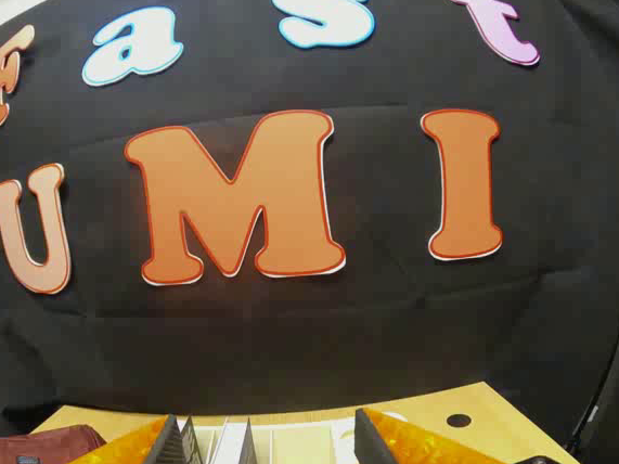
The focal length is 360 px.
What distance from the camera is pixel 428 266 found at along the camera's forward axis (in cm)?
60.5

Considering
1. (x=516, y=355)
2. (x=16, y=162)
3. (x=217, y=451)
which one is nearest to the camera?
(x=217, y=451)

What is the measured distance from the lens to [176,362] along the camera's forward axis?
61.5 cm

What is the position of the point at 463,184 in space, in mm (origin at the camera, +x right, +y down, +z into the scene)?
(276, -99, 575)

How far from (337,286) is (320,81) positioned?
1.309 ft

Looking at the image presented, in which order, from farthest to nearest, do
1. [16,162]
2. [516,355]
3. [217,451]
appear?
[516,355] → [16,162] → [217,451]

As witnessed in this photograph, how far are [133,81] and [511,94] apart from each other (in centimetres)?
70.6

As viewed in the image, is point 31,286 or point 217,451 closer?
point 217,451

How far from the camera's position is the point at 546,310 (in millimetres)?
645

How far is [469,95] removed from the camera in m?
0.549

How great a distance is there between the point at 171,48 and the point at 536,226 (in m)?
0.787

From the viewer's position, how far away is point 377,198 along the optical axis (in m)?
0.573

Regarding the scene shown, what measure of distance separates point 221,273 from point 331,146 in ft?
1.000

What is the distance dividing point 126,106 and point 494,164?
671mm

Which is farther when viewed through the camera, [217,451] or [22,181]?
[22,181]

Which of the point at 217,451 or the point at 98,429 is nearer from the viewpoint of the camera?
the point at 217,451

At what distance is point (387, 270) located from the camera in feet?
1.970

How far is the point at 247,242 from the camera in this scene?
1.876 feet

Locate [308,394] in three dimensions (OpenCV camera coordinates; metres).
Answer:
(0.009, 0.387, 0.666)

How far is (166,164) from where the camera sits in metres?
0.540

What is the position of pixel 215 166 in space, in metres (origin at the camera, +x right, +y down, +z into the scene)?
(-0.150, -0.124, 0.546)

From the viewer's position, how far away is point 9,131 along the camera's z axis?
1.634 feet

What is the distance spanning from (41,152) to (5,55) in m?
0.346
